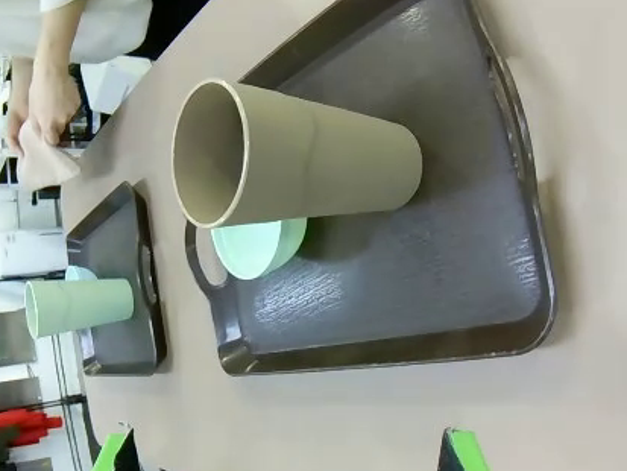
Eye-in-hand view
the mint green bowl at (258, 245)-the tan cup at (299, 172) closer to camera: the tan cup
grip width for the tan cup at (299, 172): 0.070 m
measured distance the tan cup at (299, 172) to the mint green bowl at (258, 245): 0.167 m
